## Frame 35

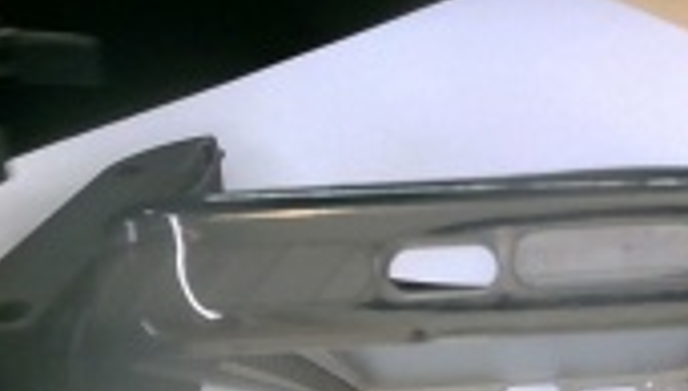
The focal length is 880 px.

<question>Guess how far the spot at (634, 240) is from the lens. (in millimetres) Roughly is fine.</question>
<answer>Roughly 66 mm from the viewpoint.</answer>
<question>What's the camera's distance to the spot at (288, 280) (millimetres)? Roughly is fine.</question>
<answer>The spot at (288, 280) sits about 70 mm away.</answer>
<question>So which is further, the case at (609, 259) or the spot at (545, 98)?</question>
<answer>The spot at (545, 98) is deeper.</answer>
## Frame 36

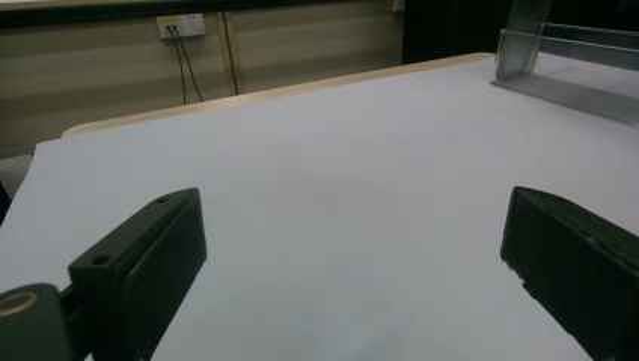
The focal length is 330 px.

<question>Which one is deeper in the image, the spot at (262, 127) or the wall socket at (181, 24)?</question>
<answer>I think the wall socket at (181, 24).</answer>
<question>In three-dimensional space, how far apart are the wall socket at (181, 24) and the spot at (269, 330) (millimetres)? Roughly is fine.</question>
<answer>Looks like 1386 mm.</answer>
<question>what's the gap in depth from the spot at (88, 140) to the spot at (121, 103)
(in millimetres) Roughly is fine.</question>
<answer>959 mm farther.</answer>
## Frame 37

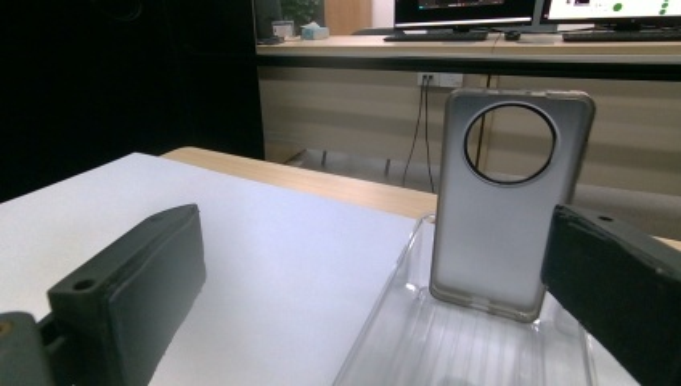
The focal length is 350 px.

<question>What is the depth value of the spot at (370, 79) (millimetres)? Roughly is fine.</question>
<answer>It's about 1490 mm away.</answer>
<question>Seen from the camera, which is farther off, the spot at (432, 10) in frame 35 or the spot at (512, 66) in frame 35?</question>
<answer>I'd go with the spot at (432, 10) in frame 35.</answer>
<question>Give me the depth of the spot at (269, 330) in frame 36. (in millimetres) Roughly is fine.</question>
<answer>Close to 168 mm.</answer>
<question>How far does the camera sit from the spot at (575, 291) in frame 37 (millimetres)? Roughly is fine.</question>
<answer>Somewhere near 81 mm.</answer>
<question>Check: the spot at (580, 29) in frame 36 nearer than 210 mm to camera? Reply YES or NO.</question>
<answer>NO</answer>
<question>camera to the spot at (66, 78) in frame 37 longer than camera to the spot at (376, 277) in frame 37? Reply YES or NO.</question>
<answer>YES</answer>
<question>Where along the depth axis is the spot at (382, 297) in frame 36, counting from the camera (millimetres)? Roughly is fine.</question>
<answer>183 mm or so.</answer>
